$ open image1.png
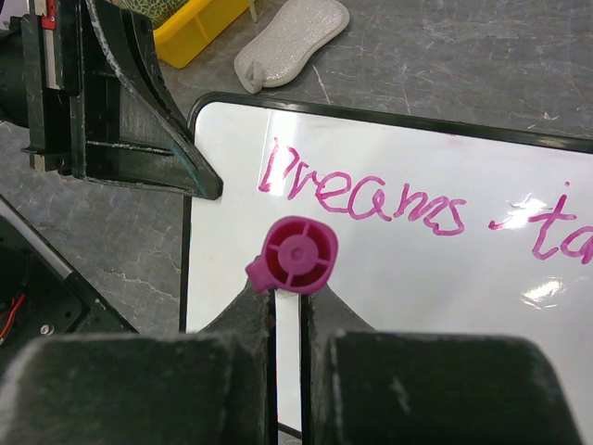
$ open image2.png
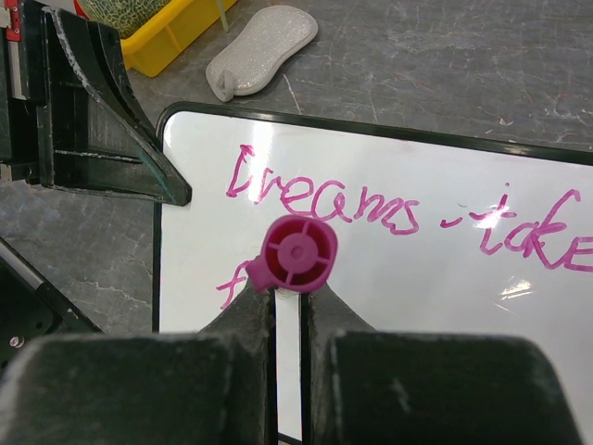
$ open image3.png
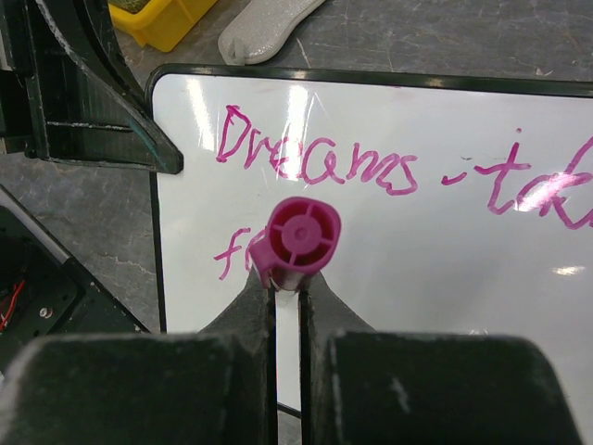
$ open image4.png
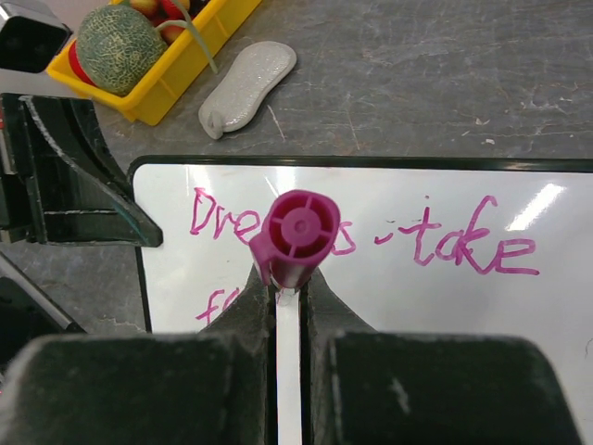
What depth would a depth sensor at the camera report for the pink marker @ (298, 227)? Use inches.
Approximately 2.4 inches.
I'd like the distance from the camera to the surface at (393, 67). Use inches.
Roughly 16.3 inches.
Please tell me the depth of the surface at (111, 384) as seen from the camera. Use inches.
Roughly 1.3 inches from the viewpoint.
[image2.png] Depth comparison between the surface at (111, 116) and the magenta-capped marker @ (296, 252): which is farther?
My answer is the surface at (111, 116).
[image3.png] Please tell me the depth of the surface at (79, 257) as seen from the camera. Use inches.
That's 14.7 inches.
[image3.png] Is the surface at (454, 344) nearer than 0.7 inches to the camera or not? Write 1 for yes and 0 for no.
0
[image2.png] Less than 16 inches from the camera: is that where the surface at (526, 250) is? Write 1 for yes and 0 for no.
1
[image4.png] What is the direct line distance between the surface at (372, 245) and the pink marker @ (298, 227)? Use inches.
Estimated: 5.4 inches.
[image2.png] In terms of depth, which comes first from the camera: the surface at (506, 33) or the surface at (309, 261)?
The surface at (309, 261), by the look of it.
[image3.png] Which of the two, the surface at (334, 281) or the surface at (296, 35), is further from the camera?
The surface at (296, 35), I'd say.
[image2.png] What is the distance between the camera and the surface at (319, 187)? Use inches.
Somewhere near 7.7 inches.
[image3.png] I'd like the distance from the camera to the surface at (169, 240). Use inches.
That's 9.4 inches.
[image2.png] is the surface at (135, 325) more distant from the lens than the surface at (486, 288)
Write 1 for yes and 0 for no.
1
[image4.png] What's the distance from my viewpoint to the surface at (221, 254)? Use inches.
I'd estimate 9.1 inches.
